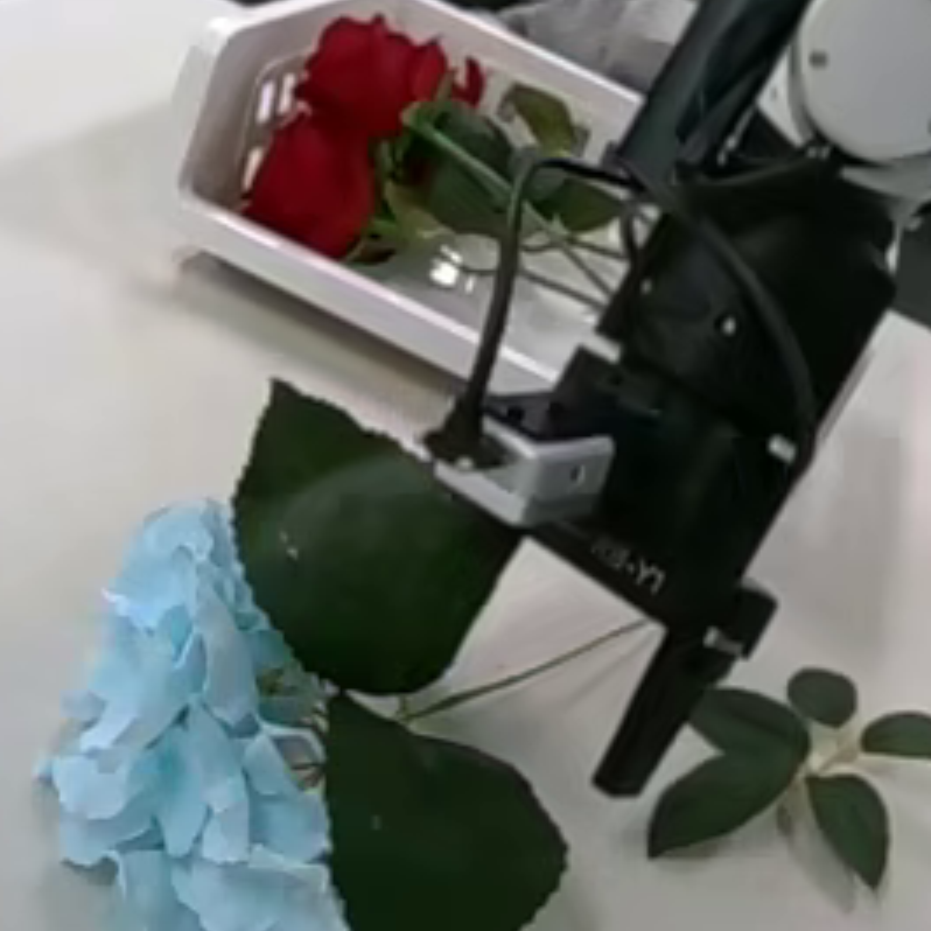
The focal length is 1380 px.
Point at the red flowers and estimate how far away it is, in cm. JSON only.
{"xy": [344, 138], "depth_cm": 70.8}
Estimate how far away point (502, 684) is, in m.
0.54
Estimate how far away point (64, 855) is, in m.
0.39
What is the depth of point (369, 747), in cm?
38.3
